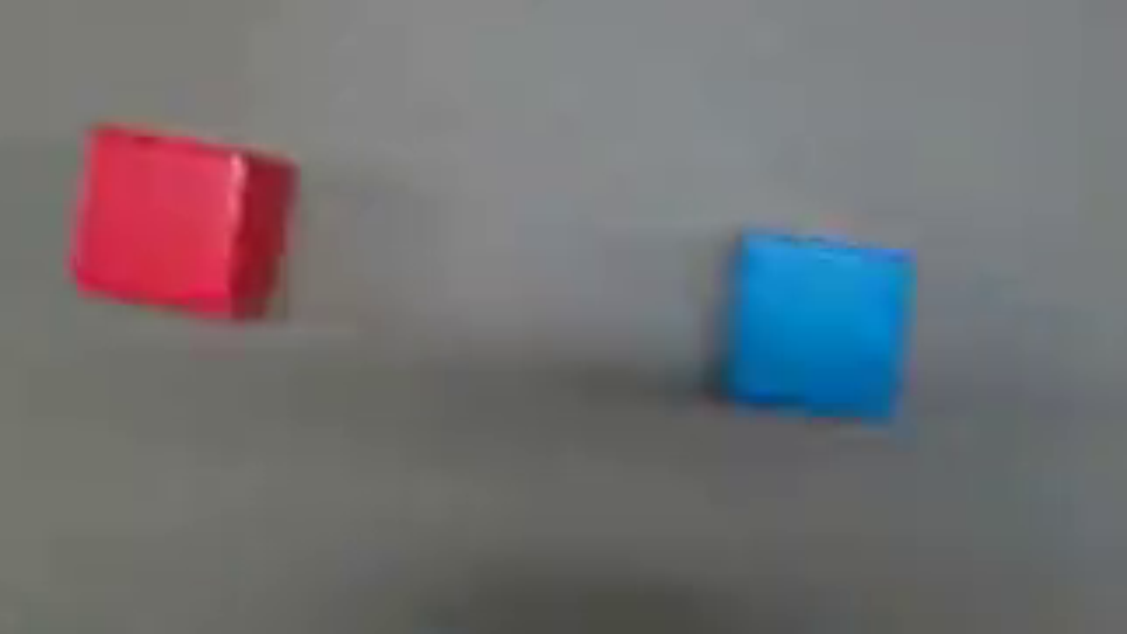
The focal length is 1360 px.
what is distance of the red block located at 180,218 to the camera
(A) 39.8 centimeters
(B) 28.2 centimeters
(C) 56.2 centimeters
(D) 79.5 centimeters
A

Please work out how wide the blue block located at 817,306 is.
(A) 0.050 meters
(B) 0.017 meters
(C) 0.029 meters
A

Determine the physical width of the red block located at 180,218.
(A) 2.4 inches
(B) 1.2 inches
A

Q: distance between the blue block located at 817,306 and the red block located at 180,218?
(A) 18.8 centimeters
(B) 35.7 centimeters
A

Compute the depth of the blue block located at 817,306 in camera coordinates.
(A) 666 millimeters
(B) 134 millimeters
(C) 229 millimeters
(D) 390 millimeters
D

